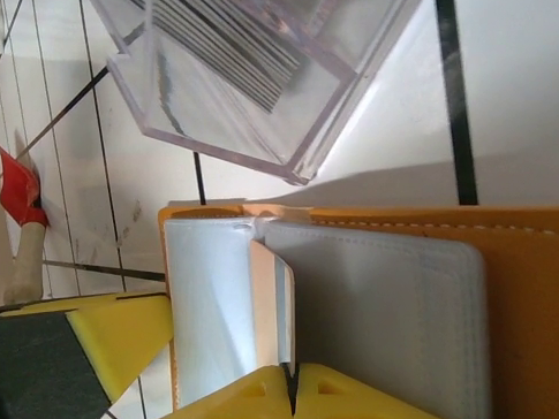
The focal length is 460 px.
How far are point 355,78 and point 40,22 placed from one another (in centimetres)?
28.7

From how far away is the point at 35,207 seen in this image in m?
0.374

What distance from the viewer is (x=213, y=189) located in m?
0.154

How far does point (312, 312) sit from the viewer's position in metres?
0.103

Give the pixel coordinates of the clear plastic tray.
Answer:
(250, 70)

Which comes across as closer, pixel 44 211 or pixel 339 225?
pixel 339 225

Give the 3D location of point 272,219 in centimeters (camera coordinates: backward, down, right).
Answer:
(-12.3, 0.3, -0.2)

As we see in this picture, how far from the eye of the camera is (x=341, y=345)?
0.096m

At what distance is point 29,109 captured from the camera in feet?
1.223

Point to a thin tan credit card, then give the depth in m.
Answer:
[267, 301], 0.112 m

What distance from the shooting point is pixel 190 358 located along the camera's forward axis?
6.51 inches

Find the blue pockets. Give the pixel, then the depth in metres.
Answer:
(400, 312), 0.083 metres

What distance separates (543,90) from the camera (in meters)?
0.071

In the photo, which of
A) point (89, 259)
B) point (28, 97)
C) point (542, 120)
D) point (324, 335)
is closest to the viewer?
point (542, 120)

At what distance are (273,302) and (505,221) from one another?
54mm

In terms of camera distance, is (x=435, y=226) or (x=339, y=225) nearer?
(x=435, y=226)

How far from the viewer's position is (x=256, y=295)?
0.122m

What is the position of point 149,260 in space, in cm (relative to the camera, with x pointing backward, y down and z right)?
(-20.9, 2.4, -6.0)
